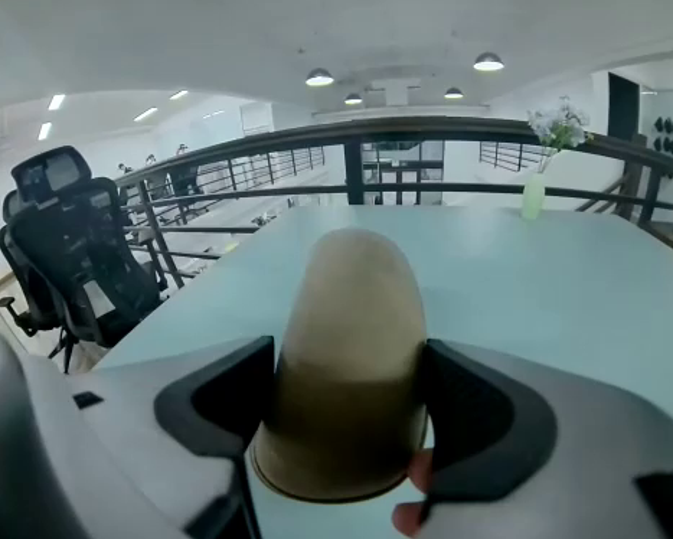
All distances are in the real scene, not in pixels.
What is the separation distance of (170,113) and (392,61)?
21.833 feet

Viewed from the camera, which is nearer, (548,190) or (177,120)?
(548,190)

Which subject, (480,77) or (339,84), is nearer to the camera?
(480,77)

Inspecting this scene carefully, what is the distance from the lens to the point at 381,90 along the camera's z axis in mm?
4702

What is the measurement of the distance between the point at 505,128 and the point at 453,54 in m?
5.18

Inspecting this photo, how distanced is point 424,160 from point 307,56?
15.797ft

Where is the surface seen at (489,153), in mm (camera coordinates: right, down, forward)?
(4509, -3311, 4933)

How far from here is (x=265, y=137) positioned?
2.350 feet

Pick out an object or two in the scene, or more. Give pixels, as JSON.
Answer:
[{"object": "table", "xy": [582, 290]}]

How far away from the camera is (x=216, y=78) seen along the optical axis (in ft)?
8.07

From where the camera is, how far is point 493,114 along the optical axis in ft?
14.43

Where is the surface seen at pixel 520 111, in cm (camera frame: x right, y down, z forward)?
(423.9, -349.1, 316.1)

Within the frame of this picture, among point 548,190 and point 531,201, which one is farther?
point 548,190

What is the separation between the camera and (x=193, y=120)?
15.957 feet

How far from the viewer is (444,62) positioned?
332.2 centimetres

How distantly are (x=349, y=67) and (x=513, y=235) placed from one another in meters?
5.91

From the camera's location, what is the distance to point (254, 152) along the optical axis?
0.77 m

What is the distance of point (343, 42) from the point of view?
2.88 m
